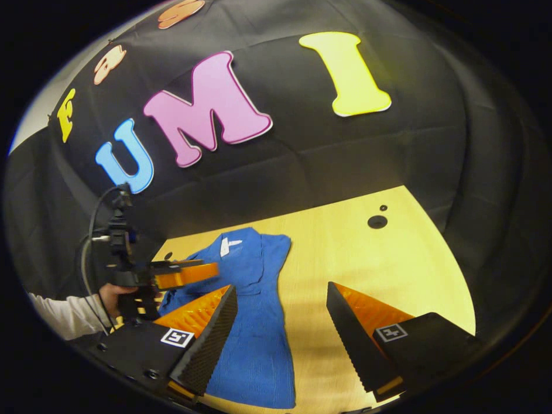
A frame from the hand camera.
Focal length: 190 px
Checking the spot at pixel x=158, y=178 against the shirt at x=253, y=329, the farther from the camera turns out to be the spot at pixel x=158, y=178.
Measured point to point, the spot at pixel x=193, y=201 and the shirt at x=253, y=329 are 54.4 centimeters apart.
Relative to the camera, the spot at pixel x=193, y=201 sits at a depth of 66.7 centimeters.
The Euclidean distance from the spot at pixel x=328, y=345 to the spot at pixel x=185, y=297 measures 43.0 centimeters.
